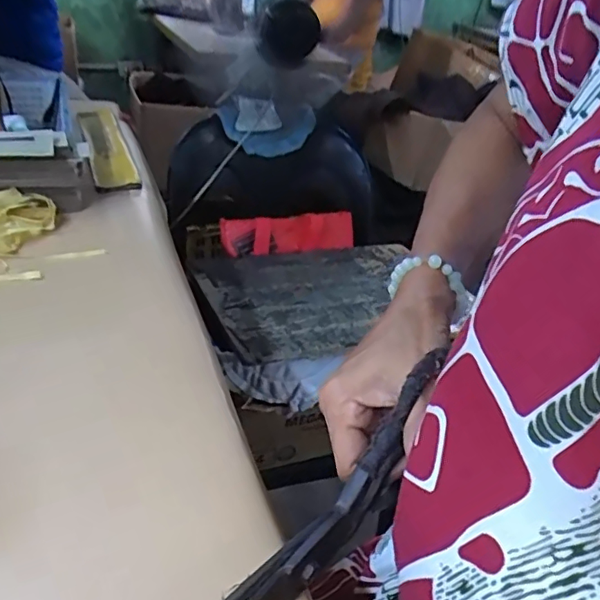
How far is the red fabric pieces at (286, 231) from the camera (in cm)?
87.4
